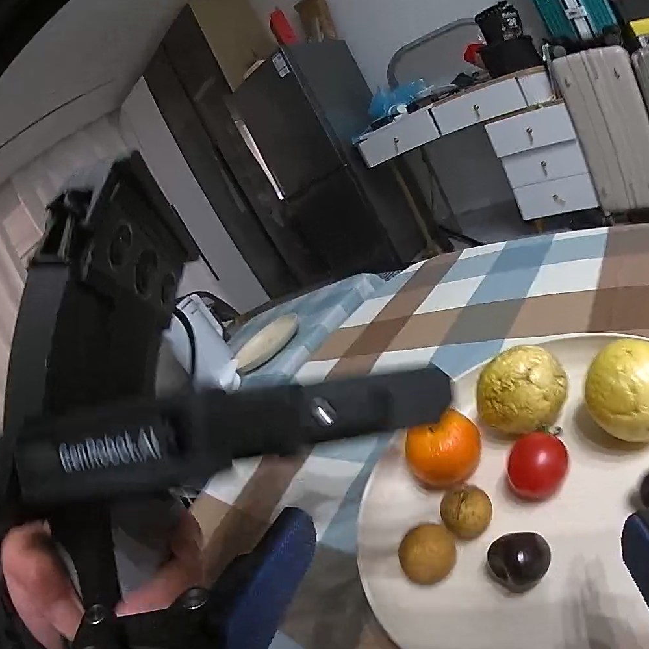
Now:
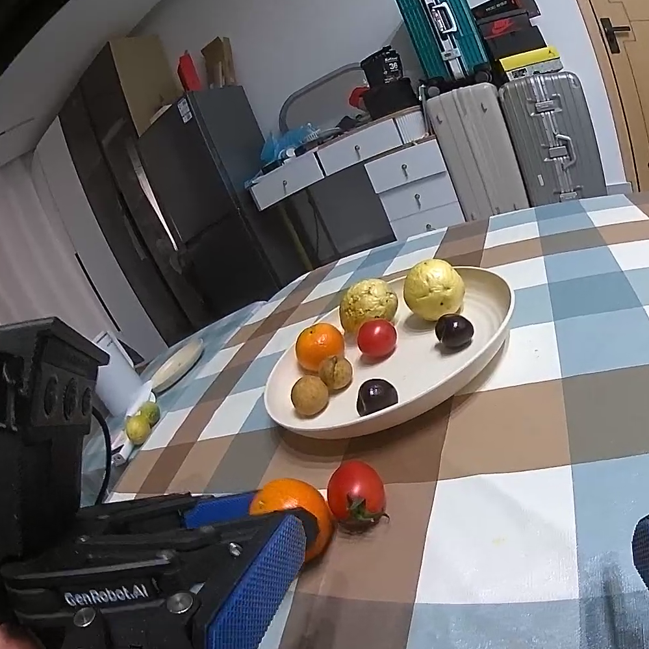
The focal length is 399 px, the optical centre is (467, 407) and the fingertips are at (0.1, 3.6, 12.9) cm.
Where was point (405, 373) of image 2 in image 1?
[578, 528]
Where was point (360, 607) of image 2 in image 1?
out of view
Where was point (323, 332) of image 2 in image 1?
[450, 432]
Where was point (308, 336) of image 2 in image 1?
[427, 437]
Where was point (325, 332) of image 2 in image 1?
[453, 430]
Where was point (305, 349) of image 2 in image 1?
[419, 459]
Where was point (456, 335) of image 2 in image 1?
out of view
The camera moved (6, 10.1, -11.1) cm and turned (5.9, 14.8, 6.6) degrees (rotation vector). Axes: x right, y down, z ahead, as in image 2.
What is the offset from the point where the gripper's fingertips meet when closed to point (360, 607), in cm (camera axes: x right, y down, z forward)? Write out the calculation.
Same point in image 1: out of view, so can't triangulate
Depth by eye ~ 15.6 cm
Right of the camera ~ -4.8 cm
Down from the camera ~ 8.9 cm
Offset = (right, down, depth) - fingertips = (-4.8, 8.9, 15.6) - (0.1, 3.6, 12.9) = (-4.9, 5.3, 2.7) cm
Is that point where the fingertips would close? no
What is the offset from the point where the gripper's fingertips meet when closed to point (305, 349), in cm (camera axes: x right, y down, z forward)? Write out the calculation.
Same point in image 1: (419, 459)
Lens distortion: small
With the camera's turn undone = (419, 459) rotated by (-5.9, -14.8, -6.6) degrees = (316, 519)
Parallax in y = 519 - 349 = 170 px
Pixels from centre = 519 - 407 = 112 px
Depth = (focal length * move down - pixels from centre * move ahead) / parallax = (399 * 10.1 - 112 * (-11.1)) / 170 = (4029.9 - (-1243.2)) / 170 = 5273.1 / 170 = 31.0 cm
Right of the camera ~ -13.6 cm
Down from the camera ~ -4.8 cm
Offset = (right, down, depth) - fingertips = (-13.6, -4.8, 31.0) - (0.1, 3.6, 12.9) = (-13.7, -8.4, 18.1) cm
Is that point where the fingertips would close? no
